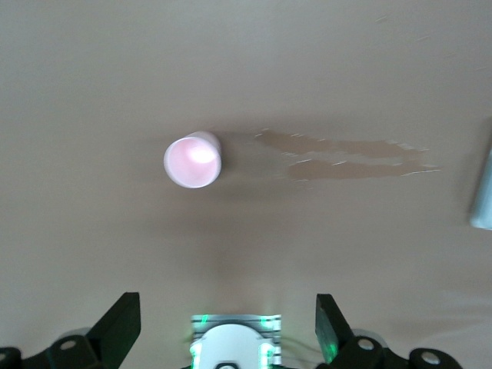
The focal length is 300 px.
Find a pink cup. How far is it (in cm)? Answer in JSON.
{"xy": [192, 157], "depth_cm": 49.6}
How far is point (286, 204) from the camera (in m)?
0.542
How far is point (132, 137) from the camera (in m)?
0.496
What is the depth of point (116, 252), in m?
0.590
